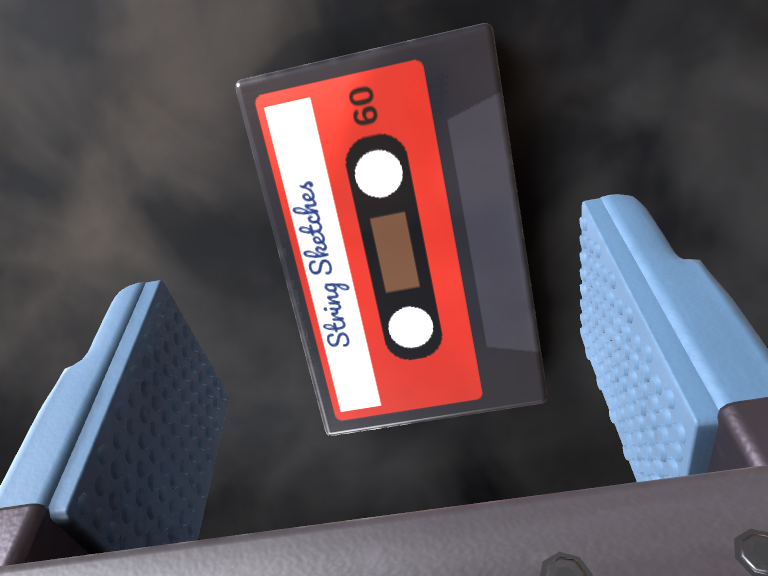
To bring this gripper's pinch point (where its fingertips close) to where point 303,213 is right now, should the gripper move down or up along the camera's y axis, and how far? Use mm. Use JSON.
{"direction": "up", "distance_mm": 24}

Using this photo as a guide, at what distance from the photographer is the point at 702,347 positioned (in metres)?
0.08

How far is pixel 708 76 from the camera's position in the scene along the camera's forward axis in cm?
15.1

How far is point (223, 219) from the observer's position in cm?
17.0

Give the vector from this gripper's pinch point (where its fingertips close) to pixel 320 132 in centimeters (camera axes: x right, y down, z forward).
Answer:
(-1.6, -4.3, 1.9)

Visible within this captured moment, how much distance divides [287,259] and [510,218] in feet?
0.19

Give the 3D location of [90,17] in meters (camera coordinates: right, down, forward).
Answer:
(-0.076, -0.070, 0.157)

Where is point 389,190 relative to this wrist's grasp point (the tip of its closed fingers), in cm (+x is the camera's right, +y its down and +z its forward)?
(0.2, -2.9, 2.2)

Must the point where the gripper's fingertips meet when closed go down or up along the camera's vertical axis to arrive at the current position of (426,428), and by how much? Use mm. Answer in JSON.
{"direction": "down", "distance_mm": 38}

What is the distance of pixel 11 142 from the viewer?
6.60 inches

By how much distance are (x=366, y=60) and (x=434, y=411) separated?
94 millimetres

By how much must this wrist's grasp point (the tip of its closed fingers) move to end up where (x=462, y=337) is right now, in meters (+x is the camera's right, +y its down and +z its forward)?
(0.021, 0.009, 0.032)

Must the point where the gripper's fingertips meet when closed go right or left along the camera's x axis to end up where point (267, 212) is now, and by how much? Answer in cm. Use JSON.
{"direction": "left", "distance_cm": 3.2}

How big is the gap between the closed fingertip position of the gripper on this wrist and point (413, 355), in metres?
0.04

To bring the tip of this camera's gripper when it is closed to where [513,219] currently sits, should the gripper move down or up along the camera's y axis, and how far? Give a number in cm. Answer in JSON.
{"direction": "up", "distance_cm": 2.2}

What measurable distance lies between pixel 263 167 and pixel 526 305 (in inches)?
3.02

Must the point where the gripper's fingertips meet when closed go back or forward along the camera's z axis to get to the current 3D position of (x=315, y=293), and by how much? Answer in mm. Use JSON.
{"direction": "forward", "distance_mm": 31}

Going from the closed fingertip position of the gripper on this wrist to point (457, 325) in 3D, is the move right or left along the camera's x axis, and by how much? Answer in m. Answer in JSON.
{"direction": "right", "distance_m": 0.020}

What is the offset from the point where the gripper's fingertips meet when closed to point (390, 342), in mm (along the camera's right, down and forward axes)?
(2, 10, 34)

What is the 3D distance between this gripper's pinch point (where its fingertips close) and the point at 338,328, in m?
0.04
